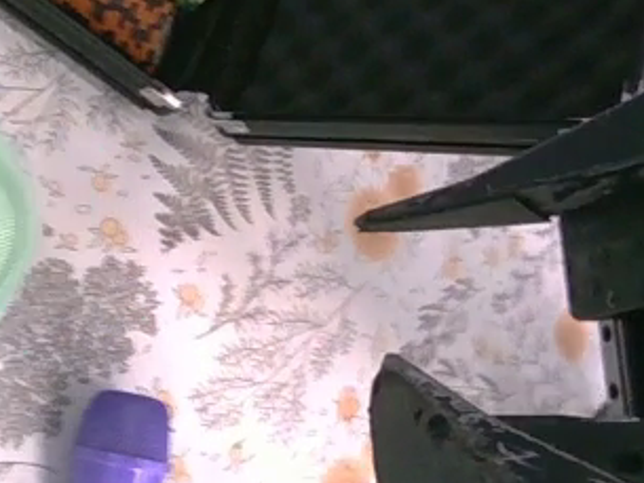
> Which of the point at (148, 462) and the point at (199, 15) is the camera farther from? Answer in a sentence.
The point at (199, 15) is farther.
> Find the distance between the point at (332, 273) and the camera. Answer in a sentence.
The camera is 576 millimetres from the point at (332, 273).
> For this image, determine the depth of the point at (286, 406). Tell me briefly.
Close to 537 millimetres.
